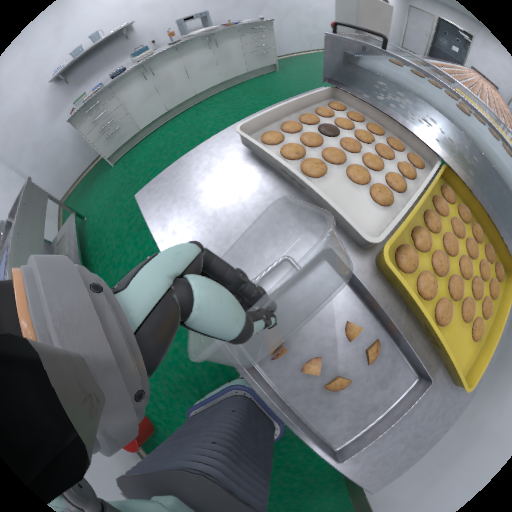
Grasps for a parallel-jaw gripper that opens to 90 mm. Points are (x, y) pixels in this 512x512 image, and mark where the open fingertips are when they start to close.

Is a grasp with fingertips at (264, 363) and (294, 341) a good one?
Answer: Yes

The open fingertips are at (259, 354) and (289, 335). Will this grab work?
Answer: No

